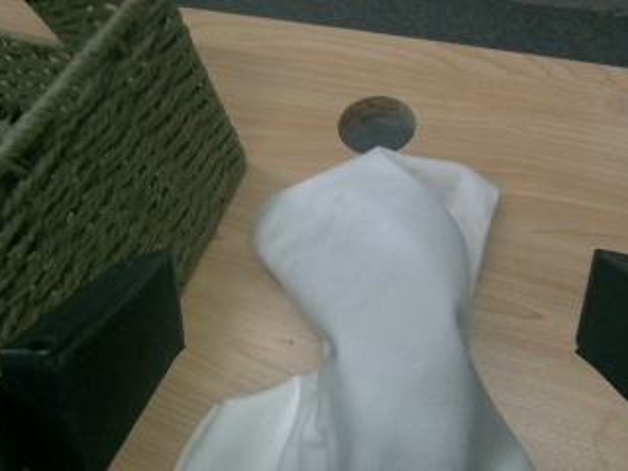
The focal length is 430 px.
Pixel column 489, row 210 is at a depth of 210 millimeters.
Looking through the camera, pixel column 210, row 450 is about 173 millimeters away.
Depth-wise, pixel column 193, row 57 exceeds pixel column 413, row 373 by 76 millimeters.
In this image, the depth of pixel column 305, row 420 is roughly 160 millimeters.
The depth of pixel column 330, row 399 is 137 millimeters.
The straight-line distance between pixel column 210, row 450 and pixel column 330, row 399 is 67 millimeters.
